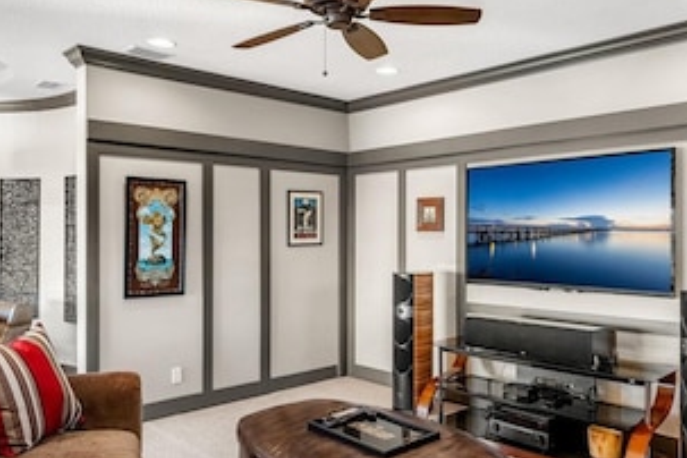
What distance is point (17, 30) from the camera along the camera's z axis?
410 cm

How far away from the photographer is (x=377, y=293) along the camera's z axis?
557 cm

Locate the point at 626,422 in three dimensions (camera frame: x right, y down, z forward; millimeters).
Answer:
(1616, 1105, 3477)

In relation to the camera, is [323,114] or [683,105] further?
[323,114]

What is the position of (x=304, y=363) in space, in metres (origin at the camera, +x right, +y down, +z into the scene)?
(-0.33, 1.19, 5.55)

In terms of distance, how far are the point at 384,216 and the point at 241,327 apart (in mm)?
1549

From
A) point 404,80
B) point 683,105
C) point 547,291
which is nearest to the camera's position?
point 683,105

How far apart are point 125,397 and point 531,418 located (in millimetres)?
2301

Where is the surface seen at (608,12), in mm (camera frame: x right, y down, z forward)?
(1484, -1201, 3508)

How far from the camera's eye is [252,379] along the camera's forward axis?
17.0ft

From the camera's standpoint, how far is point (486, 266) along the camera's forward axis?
15.3 feet

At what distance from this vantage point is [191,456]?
12.5ft

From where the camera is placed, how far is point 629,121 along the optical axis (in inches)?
153

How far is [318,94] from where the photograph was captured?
561 centimetres

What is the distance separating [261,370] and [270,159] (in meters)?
1.75

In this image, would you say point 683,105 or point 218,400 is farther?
point 218,400

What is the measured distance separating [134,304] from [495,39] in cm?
306

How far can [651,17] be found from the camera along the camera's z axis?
356cm

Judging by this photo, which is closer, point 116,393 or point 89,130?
point 116,393

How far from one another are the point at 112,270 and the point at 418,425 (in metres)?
2.62

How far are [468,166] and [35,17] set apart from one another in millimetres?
3018

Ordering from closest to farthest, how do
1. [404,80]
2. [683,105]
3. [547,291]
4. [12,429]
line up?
[12,429] → [683,105] → [547,291] → [404,80]

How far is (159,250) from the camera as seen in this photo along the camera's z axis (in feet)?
15.4
